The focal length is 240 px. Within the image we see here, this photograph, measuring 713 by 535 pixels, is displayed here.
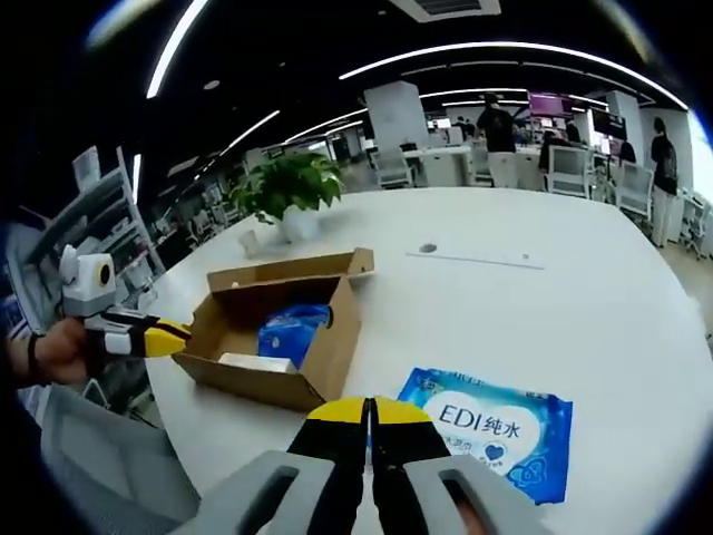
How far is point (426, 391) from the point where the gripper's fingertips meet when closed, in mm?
101

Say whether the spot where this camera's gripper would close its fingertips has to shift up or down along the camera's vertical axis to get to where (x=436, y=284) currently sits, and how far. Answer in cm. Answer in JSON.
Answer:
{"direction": "up", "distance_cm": 5.8}

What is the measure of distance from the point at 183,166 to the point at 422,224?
6.35 metres

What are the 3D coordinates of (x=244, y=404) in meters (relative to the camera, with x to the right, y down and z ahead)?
(-0.172, 0.165, 0.269)

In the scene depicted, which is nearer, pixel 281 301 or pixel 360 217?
pixel 281 301

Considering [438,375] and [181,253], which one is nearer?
[438,375]

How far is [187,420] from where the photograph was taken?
24.7 cm

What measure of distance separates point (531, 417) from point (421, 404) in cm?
10.5

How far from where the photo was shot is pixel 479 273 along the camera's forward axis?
386 mm

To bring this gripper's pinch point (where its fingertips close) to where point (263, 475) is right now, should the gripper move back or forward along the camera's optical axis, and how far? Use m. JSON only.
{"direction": "back", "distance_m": 0.083}

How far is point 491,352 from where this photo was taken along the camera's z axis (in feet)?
0.83

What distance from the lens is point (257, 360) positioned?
24.6cm

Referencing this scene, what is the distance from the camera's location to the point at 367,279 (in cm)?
46.0

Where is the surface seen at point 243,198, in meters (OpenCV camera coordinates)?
(-0.383, -0.271, 0.620)

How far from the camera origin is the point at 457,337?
29.0 centimetres

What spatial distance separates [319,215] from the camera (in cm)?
98.1

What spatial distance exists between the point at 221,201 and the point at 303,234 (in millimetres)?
5787

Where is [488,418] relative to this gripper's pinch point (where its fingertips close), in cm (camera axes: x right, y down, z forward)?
(9.2, 5.7, 3.2)

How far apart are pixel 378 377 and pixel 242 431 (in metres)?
0.19

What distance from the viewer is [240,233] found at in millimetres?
1232

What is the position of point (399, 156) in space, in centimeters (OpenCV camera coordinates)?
(44.2, -180.4, 290.1)

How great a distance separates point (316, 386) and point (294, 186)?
59.4 cm

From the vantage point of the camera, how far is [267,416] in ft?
0.81

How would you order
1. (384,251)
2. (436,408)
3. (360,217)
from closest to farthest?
(436,408) → (384,251) → (360,217)

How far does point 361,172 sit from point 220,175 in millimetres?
3735

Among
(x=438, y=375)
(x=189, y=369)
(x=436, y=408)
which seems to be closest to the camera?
(x=436, y=408)

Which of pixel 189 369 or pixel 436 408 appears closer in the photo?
pixel 436 408
